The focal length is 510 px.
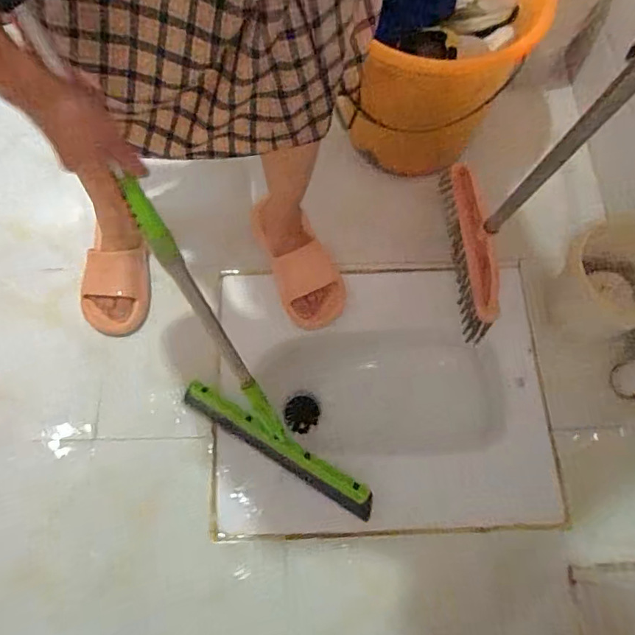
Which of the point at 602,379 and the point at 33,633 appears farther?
the point at 602,379

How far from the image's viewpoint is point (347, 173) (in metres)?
0.909

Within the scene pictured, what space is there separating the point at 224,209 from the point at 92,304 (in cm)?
27.1

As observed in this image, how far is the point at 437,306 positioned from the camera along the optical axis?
88.1cm

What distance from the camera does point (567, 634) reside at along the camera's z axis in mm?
702

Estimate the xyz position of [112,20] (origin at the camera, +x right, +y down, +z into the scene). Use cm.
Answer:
(-20.5, -29.6, 51.0)

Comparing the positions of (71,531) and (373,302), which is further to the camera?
(373,302)

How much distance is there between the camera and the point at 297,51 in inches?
20.62

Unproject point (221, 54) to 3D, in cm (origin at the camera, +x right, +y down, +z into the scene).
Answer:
(-9.9, -27.2, 52.8)

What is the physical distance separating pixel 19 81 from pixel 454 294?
679 millimetres

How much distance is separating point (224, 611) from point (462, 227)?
2.153 feet

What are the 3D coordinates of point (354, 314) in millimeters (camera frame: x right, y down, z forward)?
(69, -5, 937)

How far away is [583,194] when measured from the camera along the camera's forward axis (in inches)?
37.90

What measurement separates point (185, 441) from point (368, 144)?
0.586m

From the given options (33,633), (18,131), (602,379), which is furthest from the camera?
(18,131)

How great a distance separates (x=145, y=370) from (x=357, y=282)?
0.401m

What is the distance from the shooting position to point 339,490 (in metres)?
0.708

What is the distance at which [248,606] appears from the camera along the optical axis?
70.8 cm

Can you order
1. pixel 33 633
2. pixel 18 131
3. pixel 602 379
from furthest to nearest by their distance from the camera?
pixel 18 131 > pixel 602 379 > pixel 33 633

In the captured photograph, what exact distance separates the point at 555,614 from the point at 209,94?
32.77 inches

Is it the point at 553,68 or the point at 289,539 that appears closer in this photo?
the point at 289,539

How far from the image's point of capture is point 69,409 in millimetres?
837

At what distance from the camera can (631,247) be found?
0.831 m
